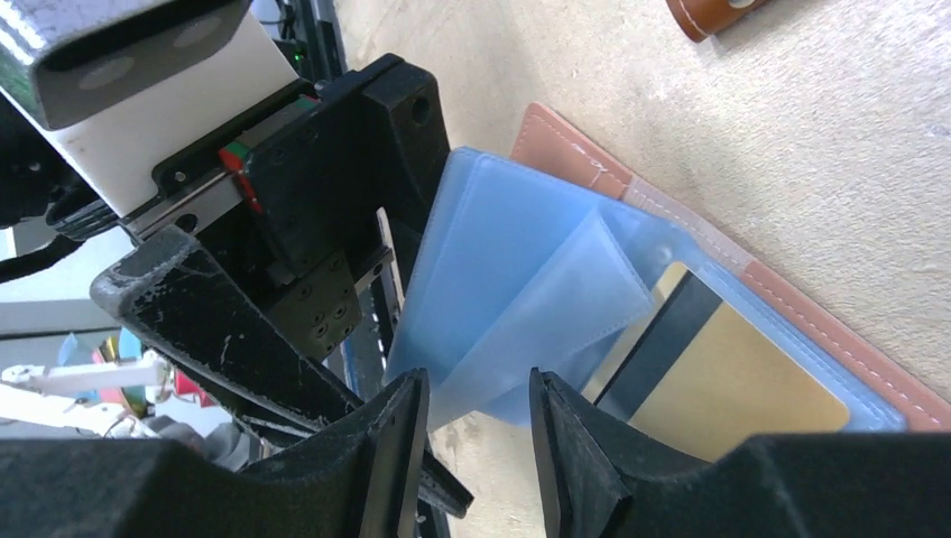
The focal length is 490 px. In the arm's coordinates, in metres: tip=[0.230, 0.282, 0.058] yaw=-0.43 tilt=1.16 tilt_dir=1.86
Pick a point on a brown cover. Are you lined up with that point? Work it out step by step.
Brown cover: at (556, 150)
Going straight down, the gripper lands at: (593, 376)
Error right in the image ~ -0.015 m
Error up in the image ~ 0.085 m
Image right, in the arm's axes = (cos(yaw), sin(yaw)) = (cos(-0.43), sin(-0.43)) = (0.909, -0.417)
Image up, in the arm's axes = (-sin(yaw), cos(yaw)) = (0.417, 0.909)
Move = error right * image right + error up * image up = -0.015 * (0.909, -0.417) + 0.085 * (0.417, 0.909) = (0.022, 0.084) m
Goal = tip + move = (0.230, 0.282) + (0.022, 0.084) = (0.252, 0.366) m
Length of the move = sqrt(0.022**2 + 0.084**2) = 0.087 m
Lined up (within 0.02 m)? 0.087 >= 0.02, so no
